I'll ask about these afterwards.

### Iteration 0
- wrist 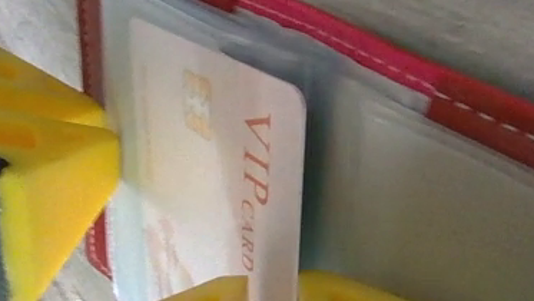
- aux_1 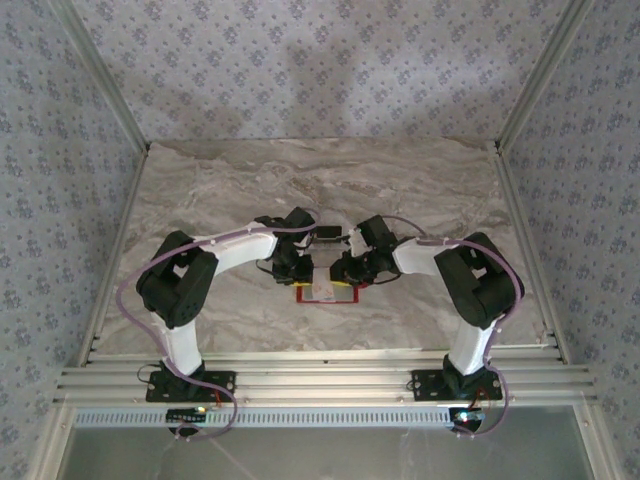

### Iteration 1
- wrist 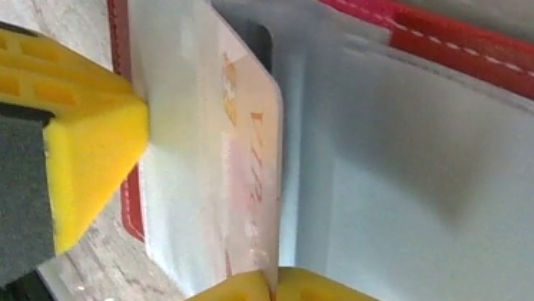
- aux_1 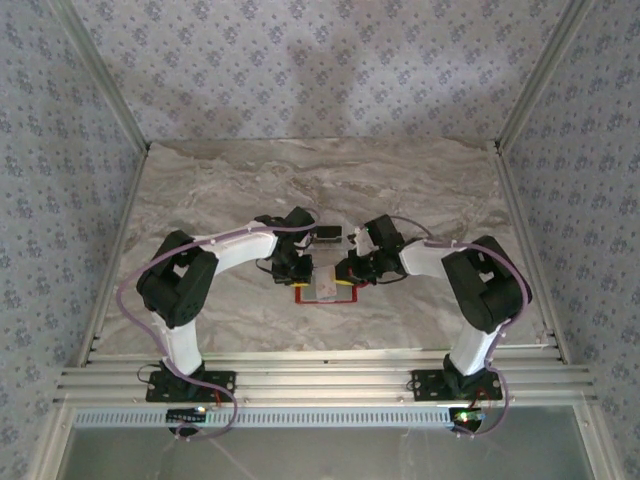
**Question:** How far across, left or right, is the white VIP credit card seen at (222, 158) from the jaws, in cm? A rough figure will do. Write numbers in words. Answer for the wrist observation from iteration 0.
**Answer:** Left: one centimetre.

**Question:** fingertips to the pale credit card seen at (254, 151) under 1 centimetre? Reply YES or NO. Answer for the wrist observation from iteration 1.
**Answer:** NO.

